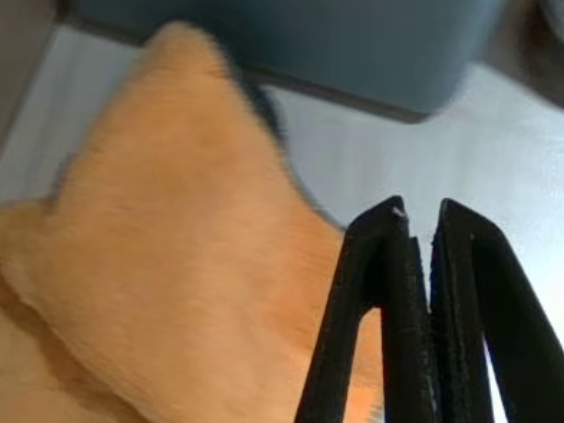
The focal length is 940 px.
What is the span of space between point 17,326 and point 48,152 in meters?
0.078

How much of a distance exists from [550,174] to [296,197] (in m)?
0.117

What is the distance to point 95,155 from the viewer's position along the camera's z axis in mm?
304

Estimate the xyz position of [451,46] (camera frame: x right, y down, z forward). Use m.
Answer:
(0.061, -0.059, 0.337)

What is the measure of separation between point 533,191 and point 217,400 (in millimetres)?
171

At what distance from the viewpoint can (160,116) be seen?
311 millimetres

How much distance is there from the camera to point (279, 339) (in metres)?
0.311

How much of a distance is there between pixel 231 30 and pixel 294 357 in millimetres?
131

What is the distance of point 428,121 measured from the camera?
0.391 m

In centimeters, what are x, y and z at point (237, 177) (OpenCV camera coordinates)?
(-1.4, -1.1, 31.3)

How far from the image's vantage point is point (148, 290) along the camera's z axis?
28.6cm

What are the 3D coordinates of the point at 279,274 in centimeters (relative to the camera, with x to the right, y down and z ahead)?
(0.0, 2.2, 32.1)

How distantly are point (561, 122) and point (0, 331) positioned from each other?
24.1cm

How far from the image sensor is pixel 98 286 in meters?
0.288

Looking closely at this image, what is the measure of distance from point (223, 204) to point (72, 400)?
0.083 m

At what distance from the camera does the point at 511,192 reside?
1.249ft

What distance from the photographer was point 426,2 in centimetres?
31.9

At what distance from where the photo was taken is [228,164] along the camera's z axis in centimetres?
31.3
